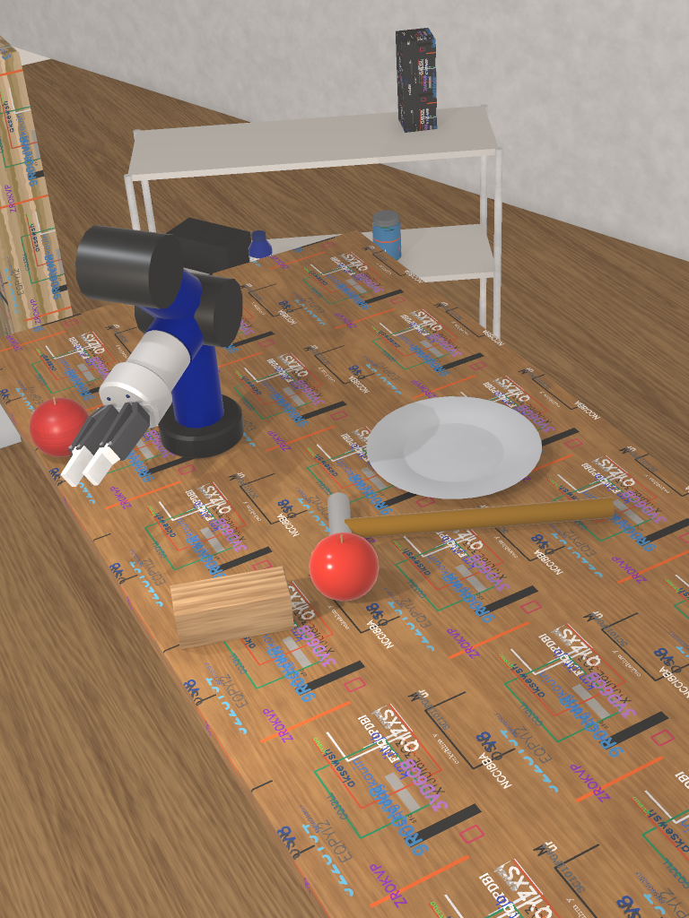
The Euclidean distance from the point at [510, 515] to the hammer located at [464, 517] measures 0.05 meters.
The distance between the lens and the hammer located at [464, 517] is 1.58 meters.
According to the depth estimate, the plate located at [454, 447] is 1.73 meters from the camera.
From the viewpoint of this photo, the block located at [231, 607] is 1.44 meters away.
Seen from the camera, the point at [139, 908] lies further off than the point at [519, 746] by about 0.96 meters.
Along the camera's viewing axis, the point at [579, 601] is 1.49 meters out.
